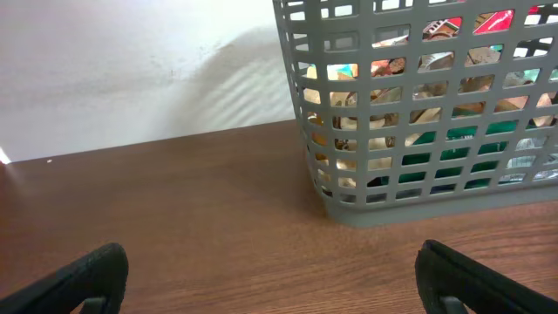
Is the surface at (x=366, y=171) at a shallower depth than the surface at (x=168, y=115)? Yes
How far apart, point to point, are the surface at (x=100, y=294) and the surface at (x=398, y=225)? Roughly 12.2 inches
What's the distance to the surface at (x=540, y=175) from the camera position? Roughly 11.6 inches
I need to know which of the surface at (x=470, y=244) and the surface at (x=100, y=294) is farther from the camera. The surface at (x=470, y=244)
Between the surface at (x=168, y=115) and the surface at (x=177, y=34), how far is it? Roughly 6.6 inches
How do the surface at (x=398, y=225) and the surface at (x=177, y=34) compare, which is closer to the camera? The surface at (x=398, y=225)
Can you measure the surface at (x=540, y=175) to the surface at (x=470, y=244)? Roughly 4.1 inches
